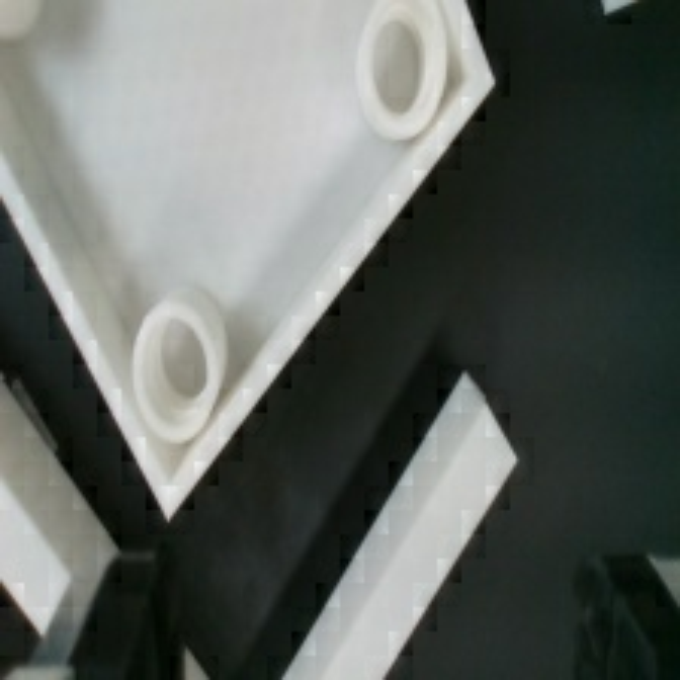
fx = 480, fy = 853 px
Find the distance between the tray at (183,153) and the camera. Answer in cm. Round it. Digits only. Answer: 21
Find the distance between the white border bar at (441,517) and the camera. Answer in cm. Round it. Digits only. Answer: 20
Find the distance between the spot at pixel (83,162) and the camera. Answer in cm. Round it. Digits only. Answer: 20
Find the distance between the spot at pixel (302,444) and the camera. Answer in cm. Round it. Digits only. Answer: 23
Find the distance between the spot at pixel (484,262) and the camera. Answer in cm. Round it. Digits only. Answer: 22
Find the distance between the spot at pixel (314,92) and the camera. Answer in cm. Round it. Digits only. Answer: 21
